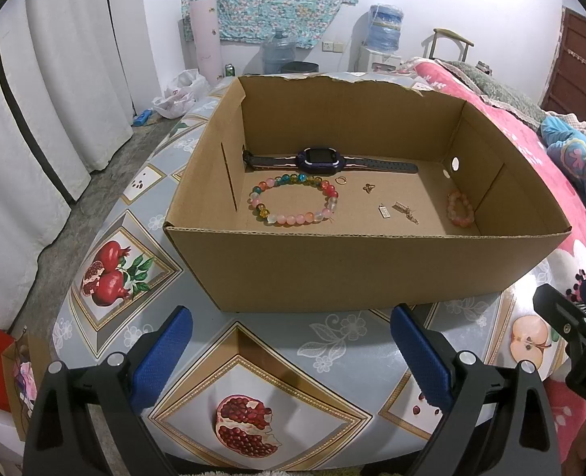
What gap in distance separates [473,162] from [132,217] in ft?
1.423

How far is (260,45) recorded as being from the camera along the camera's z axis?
1.505m

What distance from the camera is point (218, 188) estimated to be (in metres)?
0.189

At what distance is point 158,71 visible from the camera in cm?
120.7

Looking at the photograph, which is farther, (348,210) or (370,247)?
(348,210)

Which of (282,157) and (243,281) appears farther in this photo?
(282,157)

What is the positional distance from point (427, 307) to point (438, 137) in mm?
238

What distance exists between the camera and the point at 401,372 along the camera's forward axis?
0.165 m

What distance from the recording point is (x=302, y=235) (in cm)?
10.5

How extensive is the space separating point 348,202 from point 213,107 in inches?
13.54

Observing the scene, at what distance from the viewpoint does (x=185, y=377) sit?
0.536 ft

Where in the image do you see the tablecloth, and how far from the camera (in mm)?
(330,346), 181 mm

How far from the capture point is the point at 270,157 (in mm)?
309

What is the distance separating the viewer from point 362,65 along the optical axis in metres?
1.557

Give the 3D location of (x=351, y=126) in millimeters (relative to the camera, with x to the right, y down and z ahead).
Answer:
(74, -140, 286)

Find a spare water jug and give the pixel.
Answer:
[278, 54]

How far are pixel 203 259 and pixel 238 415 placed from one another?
0.125 meters

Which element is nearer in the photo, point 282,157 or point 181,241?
point 181,241

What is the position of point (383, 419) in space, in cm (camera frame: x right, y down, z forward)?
(6.9, 13.8, 14.4)
